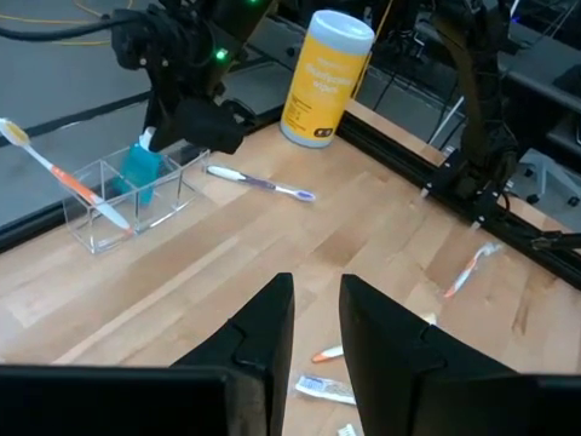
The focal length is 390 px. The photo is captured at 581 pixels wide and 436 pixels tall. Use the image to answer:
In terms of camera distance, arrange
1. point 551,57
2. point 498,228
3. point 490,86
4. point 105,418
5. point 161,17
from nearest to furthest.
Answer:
point 105,418, point 161,17, point 490,86, point 498,228, point 551,57

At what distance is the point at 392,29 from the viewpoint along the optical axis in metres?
2.450

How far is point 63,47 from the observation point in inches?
92.70

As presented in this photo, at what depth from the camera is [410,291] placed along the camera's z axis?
0.562 meters

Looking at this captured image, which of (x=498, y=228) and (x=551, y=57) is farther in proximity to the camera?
(x=551, y=57)

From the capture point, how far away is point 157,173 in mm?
478

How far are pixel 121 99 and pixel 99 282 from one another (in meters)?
2.010

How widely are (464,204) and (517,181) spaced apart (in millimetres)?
2349

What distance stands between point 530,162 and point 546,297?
2.609 m

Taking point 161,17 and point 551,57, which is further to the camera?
point 551,57

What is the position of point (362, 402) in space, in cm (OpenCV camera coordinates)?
(1.6, 4.0, 8.5)

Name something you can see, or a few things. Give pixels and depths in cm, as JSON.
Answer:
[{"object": "orange toothbrush", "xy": [52, 171], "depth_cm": 40.1}, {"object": "toothbrushing station", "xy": [136, 196], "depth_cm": 46.6}]

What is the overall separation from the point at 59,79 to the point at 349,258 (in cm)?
222.7

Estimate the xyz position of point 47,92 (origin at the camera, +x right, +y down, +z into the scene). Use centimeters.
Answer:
(-127.8, -65.9, 201.2)

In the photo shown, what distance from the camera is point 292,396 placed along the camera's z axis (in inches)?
16.03

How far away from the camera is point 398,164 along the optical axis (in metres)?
0.774

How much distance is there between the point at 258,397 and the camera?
0.048 meters

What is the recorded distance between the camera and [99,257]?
1.496ft
